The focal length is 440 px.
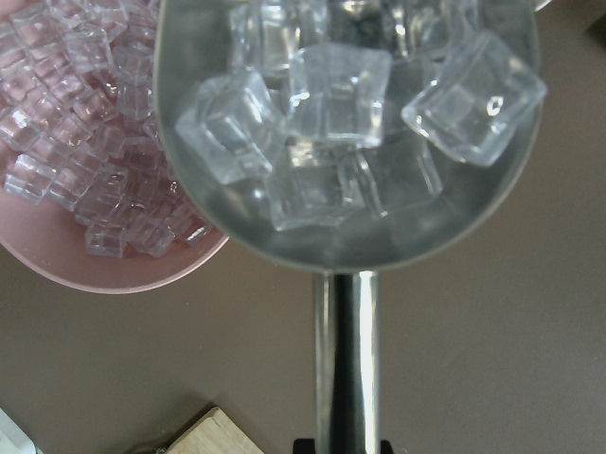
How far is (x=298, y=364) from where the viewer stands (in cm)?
35.5

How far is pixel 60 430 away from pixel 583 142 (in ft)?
1.617

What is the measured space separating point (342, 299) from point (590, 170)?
0.284 metres

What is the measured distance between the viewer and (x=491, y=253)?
322 mm

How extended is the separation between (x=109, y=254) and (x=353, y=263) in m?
0.243

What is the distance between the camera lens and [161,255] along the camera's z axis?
0.300m

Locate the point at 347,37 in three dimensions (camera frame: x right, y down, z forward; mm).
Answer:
(12, -52, 122)

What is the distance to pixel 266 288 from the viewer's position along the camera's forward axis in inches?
13.79

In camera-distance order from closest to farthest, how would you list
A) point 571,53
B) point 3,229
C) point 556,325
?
point 3,229
point 571,53
point 556,325

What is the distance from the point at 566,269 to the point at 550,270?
11mm

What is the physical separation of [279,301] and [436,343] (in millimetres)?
125

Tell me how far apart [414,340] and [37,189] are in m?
0.292

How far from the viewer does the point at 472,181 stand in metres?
0.109

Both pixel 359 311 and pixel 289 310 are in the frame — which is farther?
pixel 289 310

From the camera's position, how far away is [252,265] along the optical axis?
13.75 inches

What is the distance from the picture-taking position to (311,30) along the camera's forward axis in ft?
0.397

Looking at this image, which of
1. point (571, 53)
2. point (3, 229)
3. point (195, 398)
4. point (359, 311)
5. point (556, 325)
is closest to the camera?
point (359, 311)

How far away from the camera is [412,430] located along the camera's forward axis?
1.145 ft

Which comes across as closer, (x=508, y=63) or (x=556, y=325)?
(x=508, y=63)

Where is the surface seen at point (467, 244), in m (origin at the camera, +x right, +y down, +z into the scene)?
(0.120, 0.014, 0.323)

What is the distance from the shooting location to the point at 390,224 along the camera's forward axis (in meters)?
0.111

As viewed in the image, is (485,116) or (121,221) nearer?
(485,116)

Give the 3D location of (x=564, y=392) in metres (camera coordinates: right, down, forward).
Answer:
(0.196, 0.126, 0.328)
